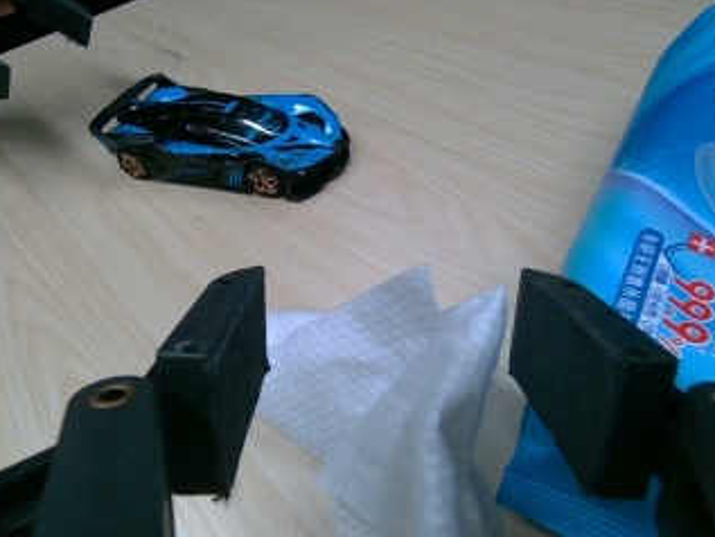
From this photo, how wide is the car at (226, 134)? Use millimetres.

approximately 55 mm

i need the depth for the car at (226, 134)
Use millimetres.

approximately 268 mm

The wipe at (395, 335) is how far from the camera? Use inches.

approximately 7 in

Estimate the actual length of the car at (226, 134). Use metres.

approximately 0.15 m

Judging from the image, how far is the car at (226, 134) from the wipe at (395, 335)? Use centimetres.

approximately 16 cm

